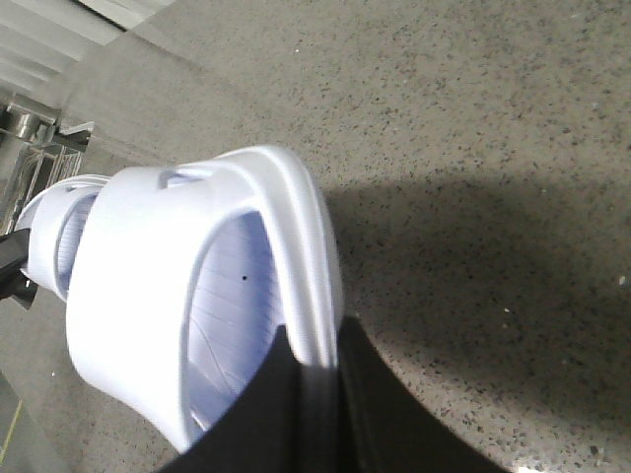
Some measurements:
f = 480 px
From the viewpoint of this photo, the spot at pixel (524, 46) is 11.0 inches away.
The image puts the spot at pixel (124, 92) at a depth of 31.6 inches.
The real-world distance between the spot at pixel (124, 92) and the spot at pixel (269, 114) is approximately 18.0 inches.
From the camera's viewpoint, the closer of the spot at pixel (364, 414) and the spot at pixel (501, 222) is the spot at pixel (364, 414).
